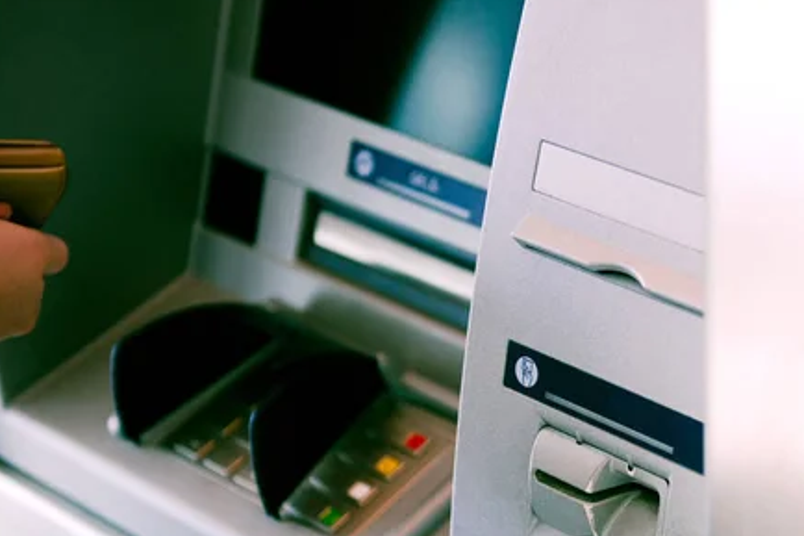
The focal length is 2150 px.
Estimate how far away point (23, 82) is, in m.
1.335
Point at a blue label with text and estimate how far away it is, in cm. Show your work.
Pixel: (417, 184)
Edge pixels: (351, 156), (484, 210)
Size in pixels = √((484 - 351)² + (210 - 156)²) = 144 px
Actual size ≈ 9.0 cm
Depth = focal length · actual size / size in pixels = 2150 · 9.0 / 144 = 134.4 cm
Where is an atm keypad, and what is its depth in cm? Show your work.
Pixel: (338, 470)
Edge pixels: (167, 444), (449, 447)
Size in pixels = √((449 - 167)² + (447 - 444)²) = 282 px
Actual size ≈ 17.7 cm
Depth = focal length · actual size / size in pixels = 2150 · 17.7 / 282 = 134.9 cm
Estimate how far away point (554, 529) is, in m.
1.118
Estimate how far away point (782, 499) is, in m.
0.981
